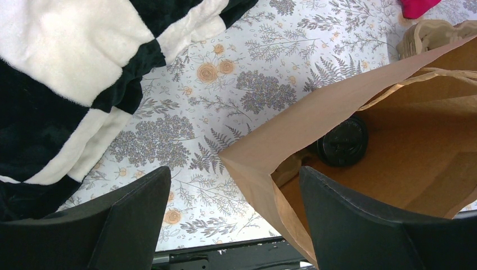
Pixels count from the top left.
Which direction of camera yaw, right or left, would bring the black lid closer to the middle of the image?
A: right
B: left
=> A
If the centre marker had to be moved to sit on the bag at [414, 171], should the marker go right or left?
A: right
B: left
=> A
To extend this photo's scene beyond the black lid, continuing away from the gripper, should I add canvas on the right or left edge?
A: left
B: right
=> B
In which direction, left or right, would the bag at [414, 171] travel across the frame if it were brought toward the middle?
A: left
B: right
=> A
